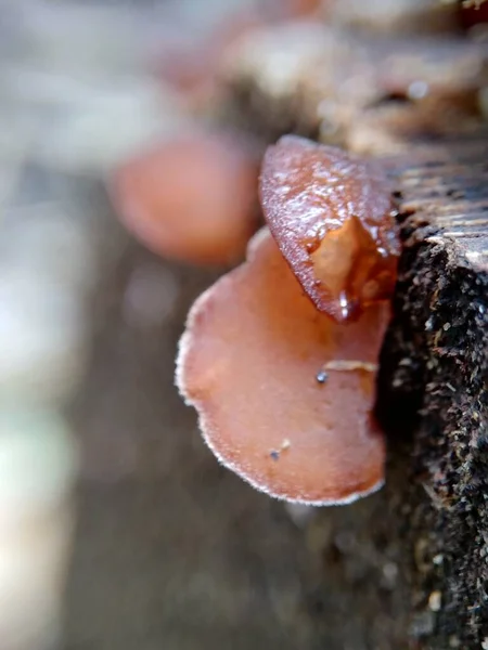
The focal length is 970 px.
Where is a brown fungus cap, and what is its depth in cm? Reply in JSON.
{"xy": [283, 384], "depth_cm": 8.3}
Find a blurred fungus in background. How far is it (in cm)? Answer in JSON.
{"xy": [191, 197], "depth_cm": 12.0}
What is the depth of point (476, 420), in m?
0.076
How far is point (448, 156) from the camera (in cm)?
9.6
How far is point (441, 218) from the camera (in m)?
0.083
